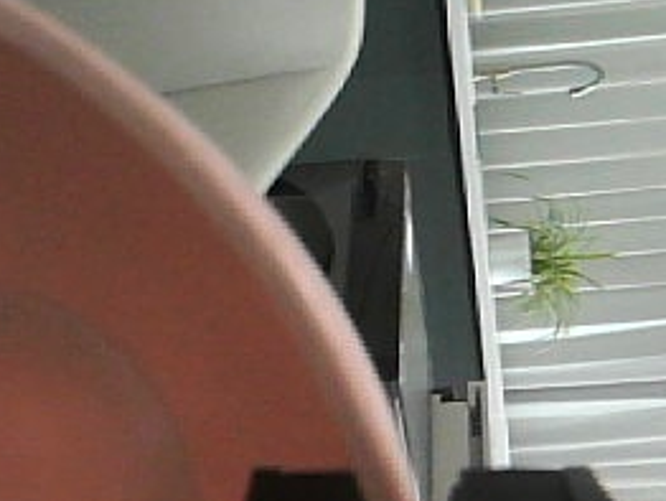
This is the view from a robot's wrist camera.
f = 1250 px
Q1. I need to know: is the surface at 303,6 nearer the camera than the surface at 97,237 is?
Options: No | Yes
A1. No

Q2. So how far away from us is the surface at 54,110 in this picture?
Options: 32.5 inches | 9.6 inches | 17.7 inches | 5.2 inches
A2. 5.2 inches

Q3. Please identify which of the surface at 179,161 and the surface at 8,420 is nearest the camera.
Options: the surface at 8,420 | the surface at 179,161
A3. the surface at 179,161

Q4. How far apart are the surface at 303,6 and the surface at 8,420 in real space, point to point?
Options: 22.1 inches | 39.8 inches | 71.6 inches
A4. 39.8 inches

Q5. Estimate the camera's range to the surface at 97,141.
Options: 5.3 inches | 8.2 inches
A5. 5.3 inches

